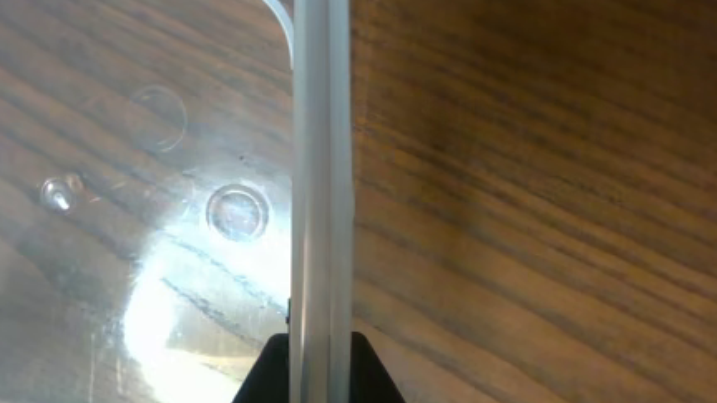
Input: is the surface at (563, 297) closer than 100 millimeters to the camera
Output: No.
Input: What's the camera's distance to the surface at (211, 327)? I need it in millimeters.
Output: 175 millimeters.
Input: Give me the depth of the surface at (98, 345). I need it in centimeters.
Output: 17.8 centimeters.
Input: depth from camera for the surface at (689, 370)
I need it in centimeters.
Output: 17.1 centimeters.
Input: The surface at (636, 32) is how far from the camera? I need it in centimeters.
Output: 15.7 centimeters.
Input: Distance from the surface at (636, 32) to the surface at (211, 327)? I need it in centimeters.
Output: 15.6 centimeters.
